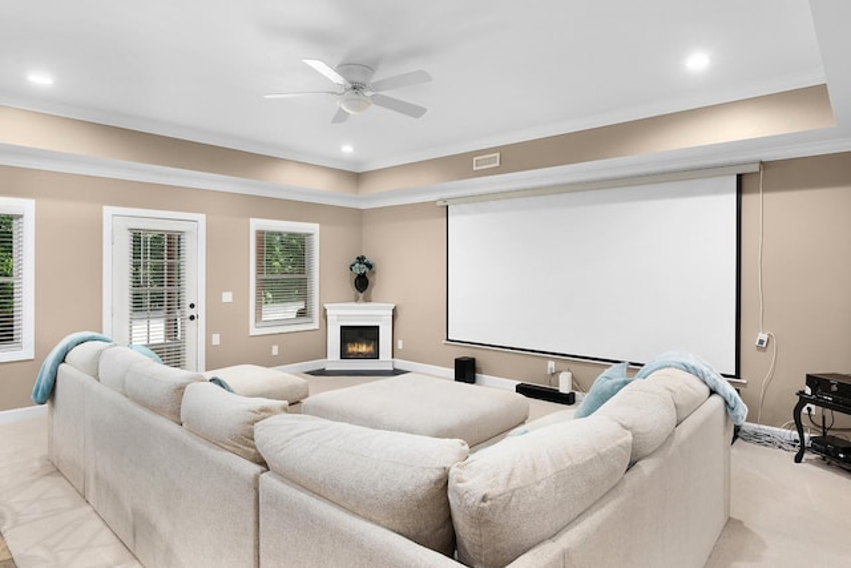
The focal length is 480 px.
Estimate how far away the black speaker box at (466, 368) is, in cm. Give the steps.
Edge pixels: (465, 356), (465, 383)
True size ≈ 33.7 cm
Apparent size = 383 − 356 = 27 px
Depth = focal length × true size / apparent size = 480 × 33.7 / 27 = 599.1 cm
